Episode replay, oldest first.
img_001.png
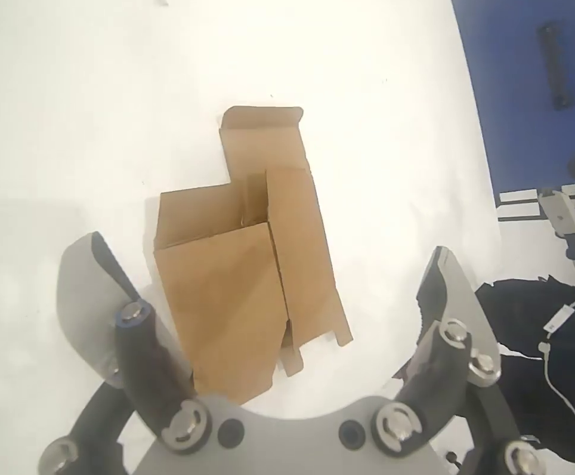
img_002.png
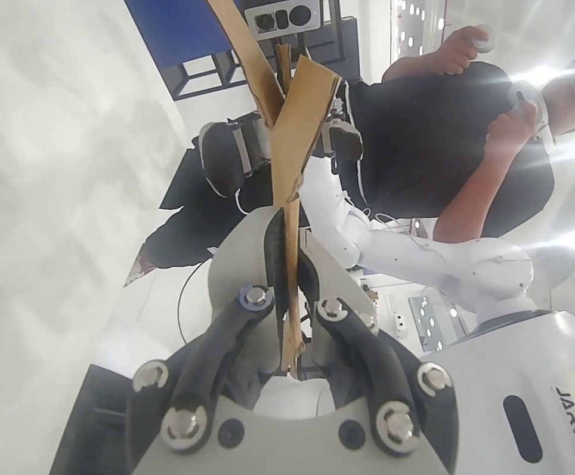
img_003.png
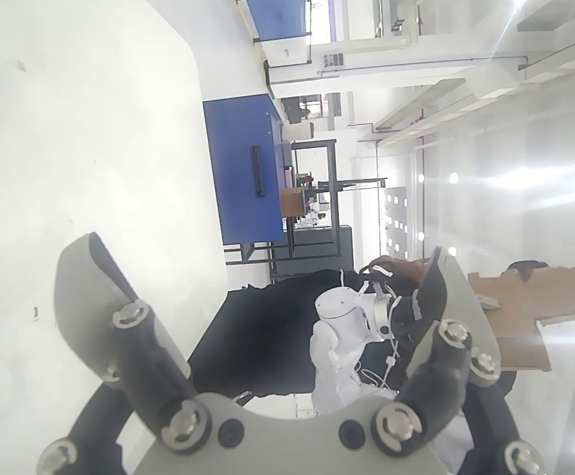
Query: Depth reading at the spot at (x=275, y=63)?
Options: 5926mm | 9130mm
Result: 5926mm
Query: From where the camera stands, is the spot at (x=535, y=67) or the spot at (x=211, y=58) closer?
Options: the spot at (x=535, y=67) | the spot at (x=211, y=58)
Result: the spot at (x=211, y=58)
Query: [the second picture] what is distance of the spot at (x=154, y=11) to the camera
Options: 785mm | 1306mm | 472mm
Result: 472mm
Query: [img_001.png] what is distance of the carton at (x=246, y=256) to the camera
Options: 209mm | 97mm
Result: 209mm
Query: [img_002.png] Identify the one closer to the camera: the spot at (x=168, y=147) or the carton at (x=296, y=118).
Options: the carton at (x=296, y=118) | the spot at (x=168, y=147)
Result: the carton at (x=296, y=118)
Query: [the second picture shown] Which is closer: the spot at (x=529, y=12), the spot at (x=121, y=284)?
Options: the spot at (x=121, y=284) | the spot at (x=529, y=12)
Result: the spot at (x=121, y=284)
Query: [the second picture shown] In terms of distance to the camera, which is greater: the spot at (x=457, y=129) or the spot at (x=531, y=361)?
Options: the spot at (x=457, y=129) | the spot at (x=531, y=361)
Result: the spot at (x=457, y=129)
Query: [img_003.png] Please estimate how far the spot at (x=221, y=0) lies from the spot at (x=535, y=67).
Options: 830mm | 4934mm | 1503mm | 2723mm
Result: 4934mm
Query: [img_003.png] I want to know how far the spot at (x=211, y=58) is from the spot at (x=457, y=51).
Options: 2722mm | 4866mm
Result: 4866mm
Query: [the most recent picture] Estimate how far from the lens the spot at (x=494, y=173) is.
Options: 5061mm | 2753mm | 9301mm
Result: 5061mm
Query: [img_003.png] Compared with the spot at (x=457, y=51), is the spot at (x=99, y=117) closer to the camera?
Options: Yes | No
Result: Yes
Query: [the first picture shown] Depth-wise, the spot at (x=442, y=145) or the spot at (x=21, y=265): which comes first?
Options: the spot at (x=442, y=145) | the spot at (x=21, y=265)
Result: the spot at (x=21, y=265)
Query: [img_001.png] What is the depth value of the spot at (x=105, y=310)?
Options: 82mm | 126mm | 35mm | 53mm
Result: 82mm
